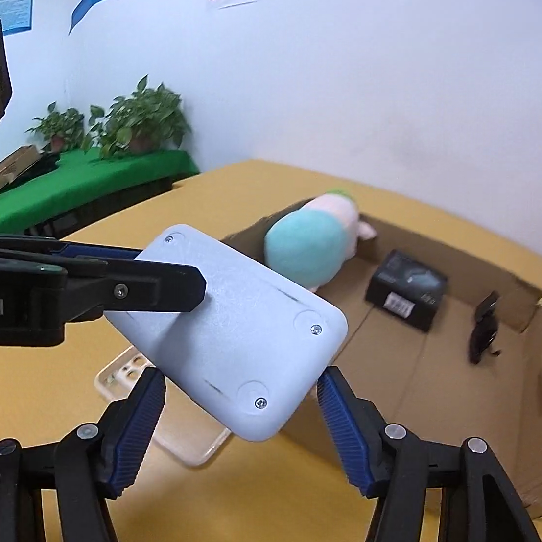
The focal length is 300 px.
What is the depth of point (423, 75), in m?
0.556
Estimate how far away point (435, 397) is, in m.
0.261
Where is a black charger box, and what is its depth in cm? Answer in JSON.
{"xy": [407, 288], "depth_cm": 34.2}
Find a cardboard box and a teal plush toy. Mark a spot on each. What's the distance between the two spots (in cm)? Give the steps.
Cardboard box: at (420, 379), depth ≈ 28.2 cm
Teal plush toy: at (309, 244), depth ≈ 34.5 cm
Difference across the image ≈ 19.5 cm
Depth difference = 34.5 − 28.2 = 6.3 cm
Straight-line distance = √(difference across the image² + depth difference²) = √(19.5² + 6.3²) = 20.5 cm
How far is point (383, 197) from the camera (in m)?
0.769
